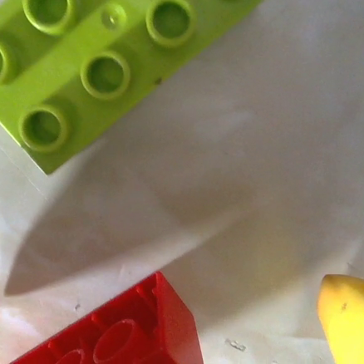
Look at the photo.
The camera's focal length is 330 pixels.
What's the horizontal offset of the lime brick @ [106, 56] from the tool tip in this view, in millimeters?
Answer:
It's 10 millimeters to the left.
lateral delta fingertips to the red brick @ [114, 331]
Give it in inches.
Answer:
It's 0.4 inches to the left.
